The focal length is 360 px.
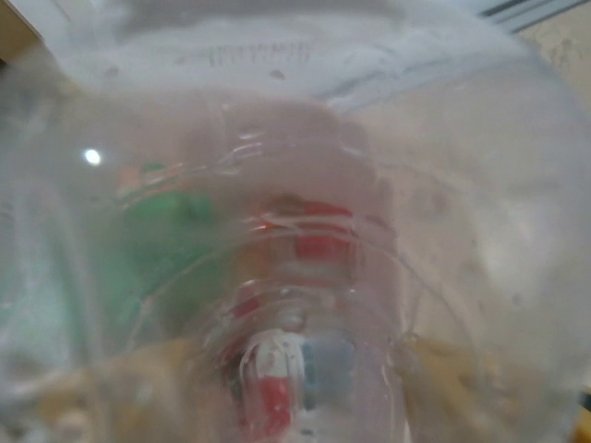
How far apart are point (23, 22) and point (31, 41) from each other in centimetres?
2.0

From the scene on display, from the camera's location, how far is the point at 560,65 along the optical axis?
19.78 inches

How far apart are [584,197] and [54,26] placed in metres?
0.64

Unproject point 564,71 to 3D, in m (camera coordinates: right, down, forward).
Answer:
(0.381, -0.206, 0.498)

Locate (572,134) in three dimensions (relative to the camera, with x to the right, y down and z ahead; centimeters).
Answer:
(37.1, -11.2, 47.1)

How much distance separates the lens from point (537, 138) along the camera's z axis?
47.4 cm

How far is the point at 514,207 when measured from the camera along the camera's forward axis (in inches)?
17.45

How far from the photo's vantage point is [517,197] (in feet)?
1.47

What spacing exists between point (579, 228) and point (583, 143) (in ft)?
0.40

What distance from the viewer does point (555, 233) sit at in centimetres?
42.7

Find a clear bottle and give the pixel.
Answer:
[305,138]

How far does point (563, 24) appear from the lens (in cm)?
52.5

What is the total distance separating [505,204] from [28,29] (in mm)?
573

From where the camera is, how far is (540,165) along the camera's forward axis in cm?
45.9

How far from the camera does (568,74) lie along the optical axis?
49.6 cm
